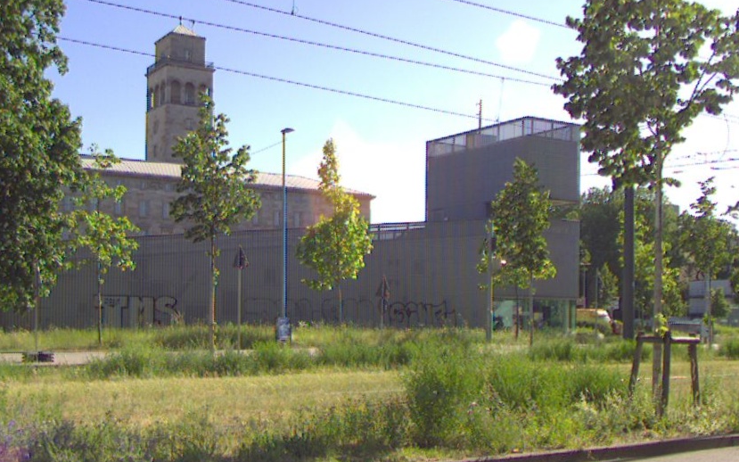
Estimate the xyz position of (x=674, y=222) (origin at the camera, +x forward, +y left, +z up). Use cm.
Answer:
(3423, -1065, 21)

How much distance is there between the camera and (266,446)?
691cm

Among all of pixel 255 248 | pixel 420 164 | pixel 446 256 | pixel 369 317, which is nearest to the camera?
pixel 255 248

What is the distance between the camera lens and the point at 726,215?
3444 cm

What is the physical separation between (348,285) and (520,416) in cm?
3960

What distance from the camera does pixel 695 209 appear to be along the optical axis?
3478cm

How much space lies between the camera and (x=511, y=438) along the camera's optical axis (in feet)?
28.4

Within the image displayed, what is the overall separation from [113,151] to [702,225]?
21.7 metres

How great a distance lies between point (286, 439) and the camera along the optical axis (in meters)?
7.84

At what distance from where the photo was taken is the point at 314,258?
40.6 meters

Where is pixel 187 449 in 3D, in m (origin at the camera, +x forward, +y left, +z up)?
(7.12, 1.51, -1.76)

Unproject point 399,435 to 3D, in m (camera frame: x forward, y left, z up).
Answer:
(8.50, -0.27, -1.89)

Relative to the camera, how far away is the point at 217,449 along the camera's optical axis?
7446 mm

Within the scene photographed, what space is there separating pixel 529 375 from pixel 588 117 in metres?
3.26

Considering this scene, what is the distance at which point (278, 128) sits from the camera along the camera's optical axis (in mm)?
37199

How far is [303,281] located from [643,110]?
3684 centimetres

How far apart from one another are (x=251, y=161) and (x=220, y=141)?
118cm

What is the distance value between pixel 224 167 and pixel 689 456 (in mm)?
13797

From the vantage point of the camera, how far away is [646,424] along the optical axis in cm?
1014

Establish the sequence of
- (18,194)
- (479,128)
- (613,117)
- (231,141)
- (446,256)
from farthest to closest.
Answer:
(479,128) > (446,256) > (18,194) > (231,141) > (613,117)

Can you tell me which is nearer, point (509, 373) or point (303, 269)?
point (509, 373)

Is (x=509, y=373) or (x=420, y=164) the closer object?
(x=509, y=373)

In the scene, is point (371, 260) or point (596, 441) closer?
point (596, 441)
